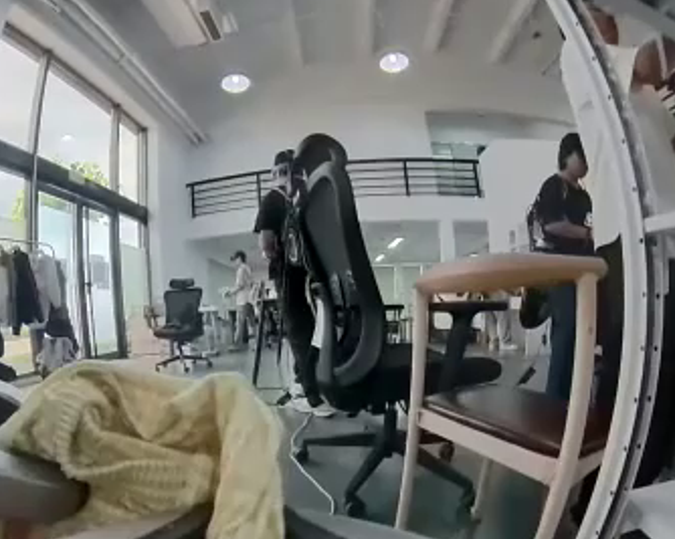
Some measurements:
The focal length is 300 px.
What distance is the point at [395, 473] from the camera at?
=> ~1.06 m
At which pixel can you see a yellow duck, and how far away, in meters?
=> not in frame
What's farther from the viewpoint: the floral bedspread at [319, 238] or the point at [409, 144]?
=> not visible
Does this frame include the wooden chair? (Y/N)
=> Y
